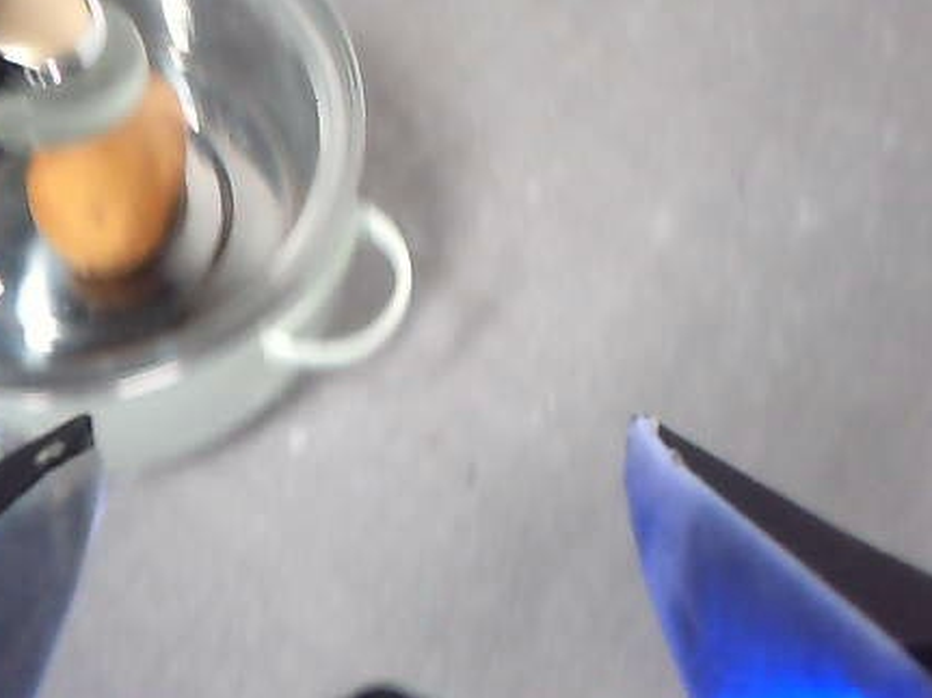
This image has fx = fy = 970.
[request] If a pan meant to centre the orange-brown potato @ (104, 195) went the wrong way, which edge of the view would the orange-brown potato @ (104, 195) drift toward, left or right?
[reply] left
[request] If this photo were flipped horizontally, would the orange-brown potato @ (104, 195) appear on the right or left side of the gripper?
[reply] right
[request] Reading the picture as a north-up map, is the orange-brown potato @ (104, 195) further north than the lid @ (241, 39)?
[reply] no
